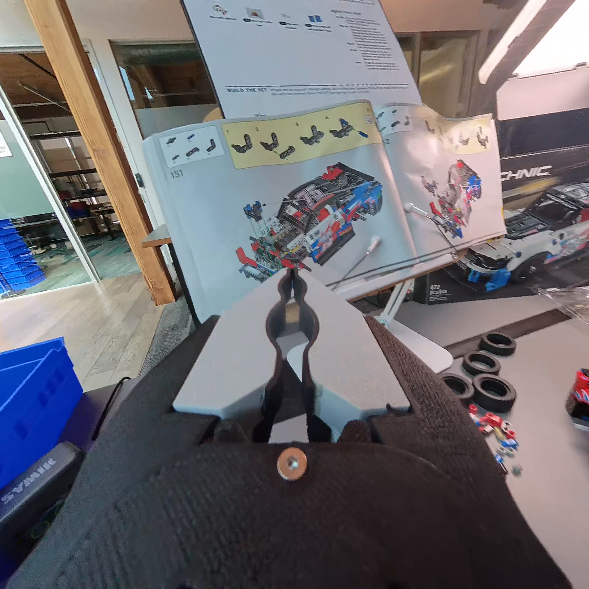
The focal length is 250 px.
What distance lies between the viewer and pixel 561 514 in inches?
8.30

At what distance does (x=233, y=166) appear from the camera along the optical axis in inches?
9.60

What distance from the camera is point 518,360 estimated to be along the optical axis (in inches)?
14.24

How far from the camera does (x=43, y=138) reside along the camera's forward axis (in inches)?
158.63

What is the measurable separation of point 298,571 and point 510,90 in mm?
627

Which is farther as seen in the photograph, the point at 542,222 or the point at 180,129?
the point at 542,222

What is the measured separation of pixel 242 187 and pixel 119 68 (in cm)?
375.9

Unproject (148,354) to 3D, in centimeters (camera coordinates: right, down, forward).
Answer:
(-97.0, 39.9, 165.4)

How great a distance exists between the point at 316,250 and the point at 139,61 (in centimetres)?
403.3

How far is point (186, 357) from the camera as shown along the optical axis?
0.257ft

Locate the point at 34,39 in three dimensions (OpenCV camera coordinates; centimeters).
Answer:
(-245.5, -240.4, 234.0)

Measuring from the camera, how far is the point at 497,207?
0.41 m

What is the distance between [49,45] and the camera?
1.55 meters

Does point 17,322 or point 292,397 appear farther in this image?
point 17,322

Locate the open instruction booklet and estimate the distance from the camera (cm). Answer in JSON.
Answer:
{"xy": [286, 202], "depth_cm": 25.7}

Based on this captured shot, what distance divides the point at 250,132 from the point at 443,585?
304 millimetres

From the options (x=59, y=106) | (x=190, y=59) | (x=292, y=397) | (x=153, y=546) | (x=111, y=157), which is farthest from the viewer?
(x=59, y=106)

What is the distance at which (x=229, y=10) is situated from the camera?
0.903 feet
